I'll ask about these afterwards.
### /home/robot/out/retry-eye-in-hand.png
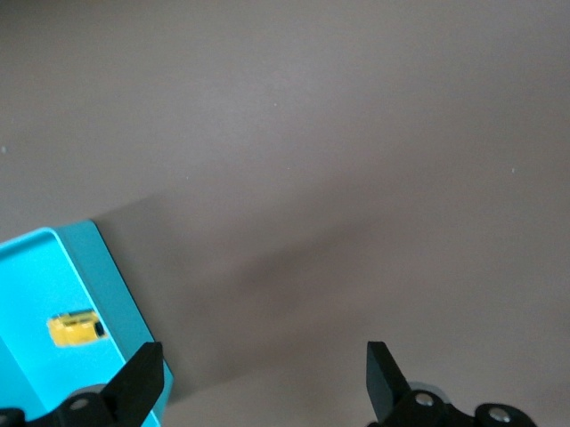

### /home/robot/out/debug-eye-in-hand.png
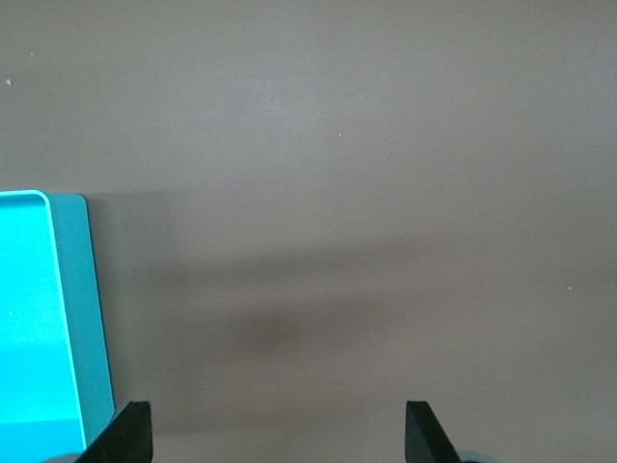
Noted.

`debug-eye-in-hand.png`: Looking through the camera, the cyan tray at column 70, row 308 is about 18.1 in away.
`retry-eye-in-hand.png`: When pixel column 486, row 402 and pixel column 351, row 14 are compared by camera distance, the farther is pixel column 486, row 402.
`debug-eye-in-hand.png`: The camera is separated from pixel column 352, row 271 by 22.0 in.
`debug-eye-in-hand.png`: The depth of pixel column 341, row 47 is 20.3 in.
